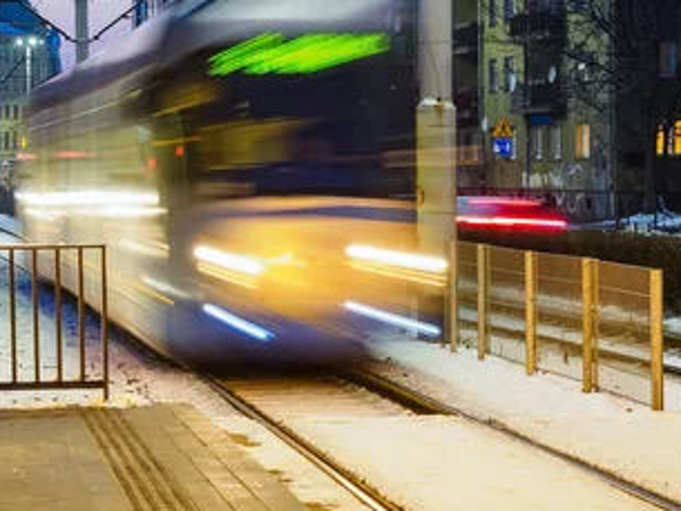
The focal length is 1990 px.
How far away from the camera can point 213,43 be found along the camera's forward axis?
1762 centimetres

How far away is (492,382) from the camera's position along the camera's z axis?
18.4 meters

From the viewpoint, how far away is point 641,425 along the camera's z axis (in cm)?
1456

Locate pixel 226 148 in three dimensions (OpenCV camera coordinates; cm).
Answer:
(-100, -94, 1744)

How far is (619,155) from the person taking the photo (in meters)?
68.3

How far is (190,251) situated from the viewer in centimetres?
1755

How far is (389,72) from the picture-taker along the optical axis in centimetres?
1892

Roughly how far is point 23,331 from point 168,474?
12106mm

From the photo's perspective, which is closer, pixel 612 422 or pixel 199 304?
pixel 612 422

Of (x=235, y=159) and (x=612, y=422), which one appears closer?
(x=612, y=422)

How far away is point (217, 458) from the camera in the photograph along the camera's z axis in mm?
11806

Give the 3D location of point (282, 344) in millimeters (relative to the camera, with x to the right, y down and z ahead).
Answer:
(-515, 792, 17680)

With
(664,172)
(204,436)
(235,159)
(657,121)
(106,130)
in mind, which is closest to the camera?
(204,436)

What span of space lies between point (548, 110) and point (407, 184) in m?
56.7

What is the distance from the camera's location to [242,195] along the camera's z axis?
687 inches

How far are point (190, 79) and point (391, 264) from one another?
110 inches

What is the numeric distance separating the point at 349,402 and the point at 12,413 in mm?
3972

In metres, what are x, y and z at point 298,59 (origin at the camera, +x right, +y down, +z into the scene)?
(-0.39, -1.78, 17.99)

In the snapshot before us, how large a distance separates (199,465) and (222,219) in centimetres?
601

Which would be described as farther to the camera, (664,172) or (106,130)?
(664,172)

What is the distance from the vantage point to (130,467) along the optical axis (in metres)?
11.5

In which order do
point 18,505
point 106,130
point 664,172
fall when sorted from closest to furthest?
point 18,505 → point 106,130 → point 664,172

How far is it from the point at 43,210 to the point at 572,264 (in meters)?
13.2
